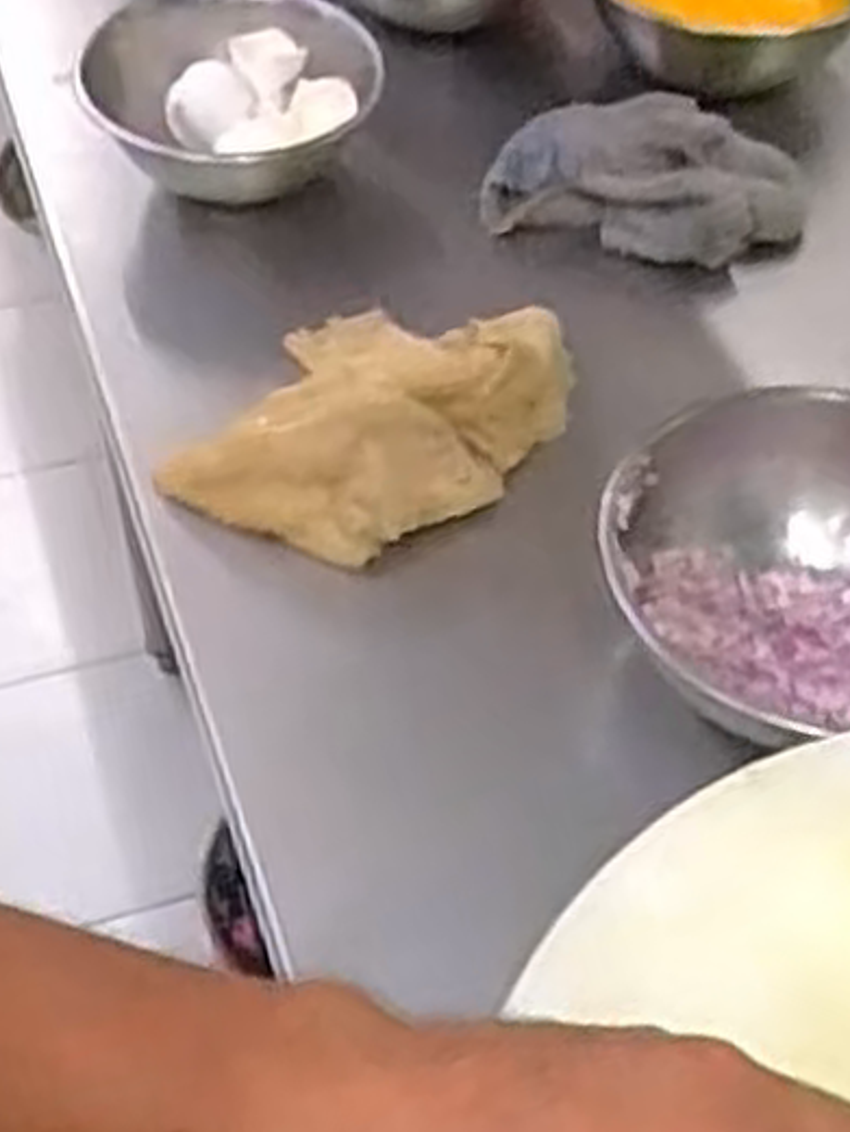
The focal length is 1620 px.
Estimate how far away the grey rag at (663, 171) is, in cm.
85.7
